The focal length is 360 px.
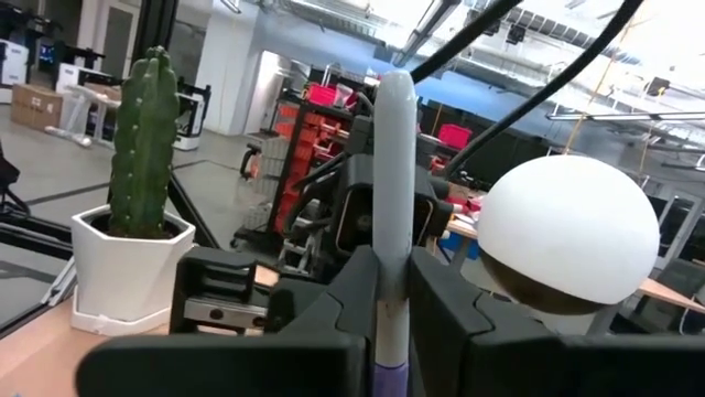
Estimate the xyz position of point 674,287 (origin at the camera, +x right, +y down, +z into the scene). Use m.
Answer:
(2.394, 0.648, 2.617)

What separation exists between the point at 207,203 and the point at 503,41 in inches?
154.34

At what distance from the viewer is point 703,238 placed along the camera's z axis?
4.119 metres

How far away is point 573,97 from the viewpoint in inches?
178.20

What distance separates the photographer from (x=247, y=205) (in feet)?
11.766

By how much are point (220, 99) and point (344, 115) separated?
3.596m

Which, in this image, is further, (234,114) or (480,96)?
(234,114)

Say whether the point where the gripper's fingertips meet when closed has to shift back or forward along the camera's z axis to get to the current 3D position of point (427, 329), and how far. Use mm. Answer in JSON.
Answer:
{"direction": "back", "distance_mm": 30}

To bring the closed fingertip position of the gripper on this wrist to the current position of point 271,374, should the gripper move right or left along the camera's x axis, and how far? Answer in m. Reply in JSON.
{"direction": "left", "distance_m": 0.019}

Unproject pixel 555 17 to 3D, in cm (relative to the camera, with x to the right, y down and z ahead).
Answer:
(207.1, -187.9, 360.1)

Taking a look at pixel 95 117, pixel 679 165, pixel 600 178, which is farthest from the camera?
pixel 679 165

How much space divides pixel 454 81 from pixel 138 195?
4826 millimetres

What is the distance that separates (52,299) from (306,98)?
2.212m

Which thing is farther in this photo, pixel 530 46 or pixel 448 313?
pixel 530 46

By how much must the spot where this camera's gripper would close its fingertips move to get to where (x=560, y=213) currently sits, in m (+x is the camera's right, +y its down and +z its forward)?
(0.217, -0.004, 0.281)

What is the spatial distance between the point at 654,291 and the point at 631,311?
21.33 inches

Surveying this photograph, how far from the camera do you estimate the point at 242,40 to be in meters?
5.123

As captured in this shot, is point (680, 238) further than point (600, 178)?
Yes

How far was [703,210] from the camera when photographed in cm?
410.2

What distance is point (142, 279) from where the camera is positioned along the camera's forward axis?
1.461ft

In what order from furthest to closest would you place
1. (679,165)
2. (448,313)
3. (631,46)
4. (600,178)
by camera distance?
(679,165) > (631,46) > (600,178) > (448,313)

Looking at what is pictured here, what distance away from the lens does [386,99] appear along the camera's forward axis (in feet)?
0.288

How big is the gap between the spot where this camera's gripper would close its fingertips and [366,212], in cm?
7.5

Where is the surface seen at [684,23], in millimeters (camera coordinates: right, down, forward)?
(3057, -1632, 3255)

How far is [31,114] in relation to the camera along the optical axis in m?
3.830

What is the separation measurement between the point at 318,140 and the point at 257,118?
3.286 m

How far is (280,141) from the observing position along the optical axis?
2.698 meters
